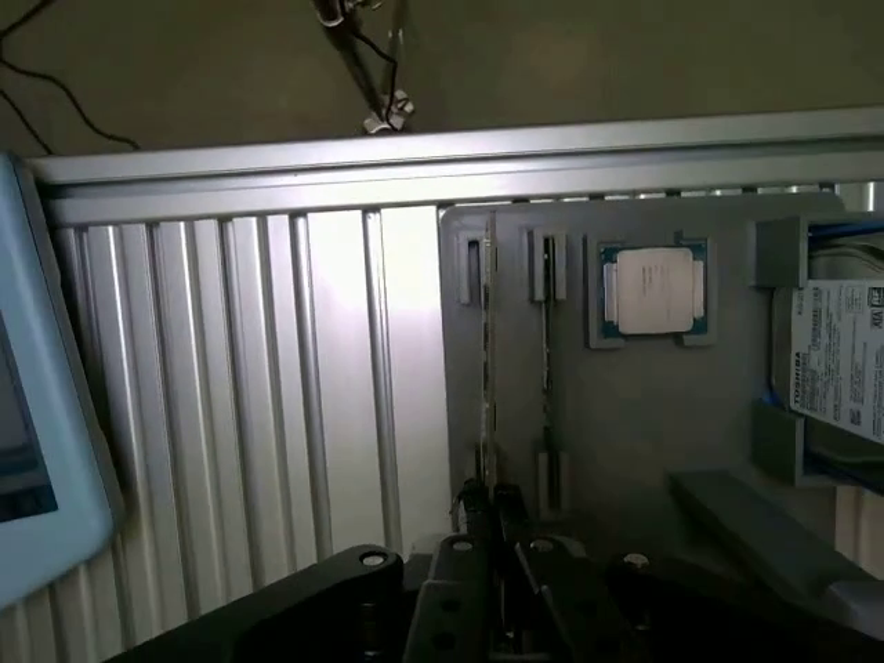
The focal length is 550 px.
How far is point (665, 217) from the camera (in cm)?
27.3
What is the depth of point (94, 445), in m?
0.270
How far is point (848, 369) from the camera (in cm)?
21.7
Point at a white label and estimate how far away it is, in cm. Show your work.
Location: (836, 380)
Endpoints: (837, 281), (837, 426)
Apparent size = 426 − 281 = 145 px
Physical size ≈ 6.0 cm
Distance from the camera = focal length × physical size / apparent size = 550 × 6.0 / 145 = 22.8 cm
